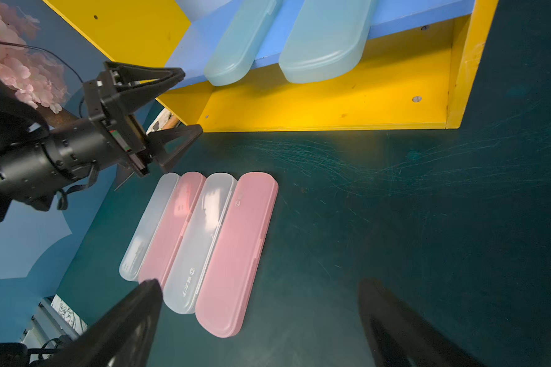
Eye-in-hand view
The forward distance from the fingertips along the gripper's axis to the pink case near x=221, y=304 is 12 cm.
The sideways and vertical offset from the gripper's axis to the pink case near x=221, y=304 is 5 cm to the left and 18 cm down.
